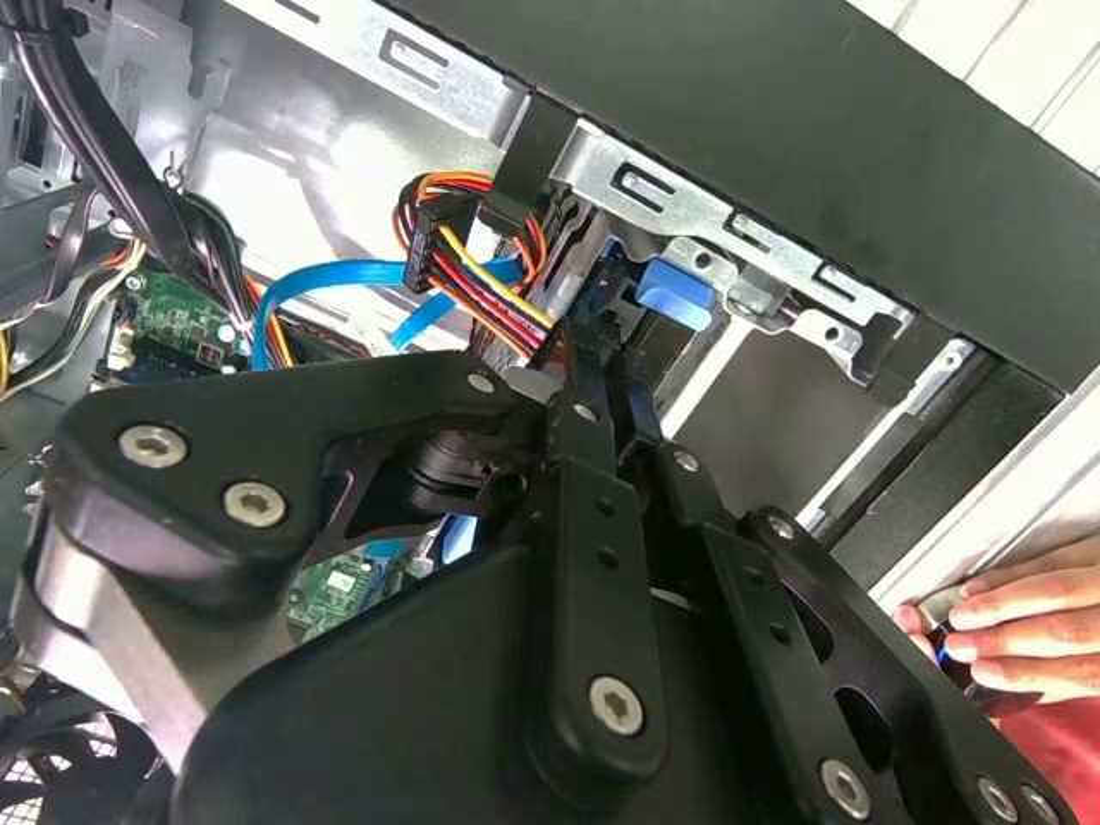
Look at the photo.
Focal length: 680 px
Give me the depth of the small blue latch at (674,293). Give it in cm. Answer: 15
